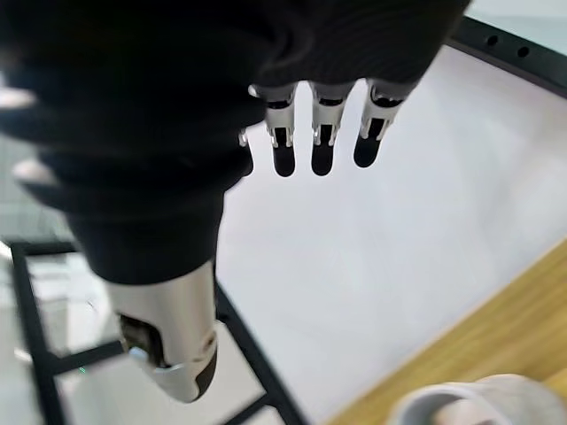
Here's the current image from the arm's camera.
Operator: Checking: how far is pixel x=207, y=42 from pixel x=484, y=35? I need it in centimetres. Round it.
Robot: 36cm.
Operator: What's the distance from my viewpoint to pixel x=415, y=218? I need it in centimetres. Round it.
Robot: 33cm.
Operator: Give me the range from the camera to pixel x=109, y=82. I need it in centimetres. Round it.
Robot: 4cm.
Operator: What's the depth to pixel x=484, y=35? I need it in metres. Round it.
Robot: 0.27m.
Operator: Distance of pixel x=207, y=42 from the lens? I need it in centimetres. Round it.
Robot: 4cm.
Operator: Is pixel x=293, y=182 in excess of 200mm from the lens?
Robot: Yes.
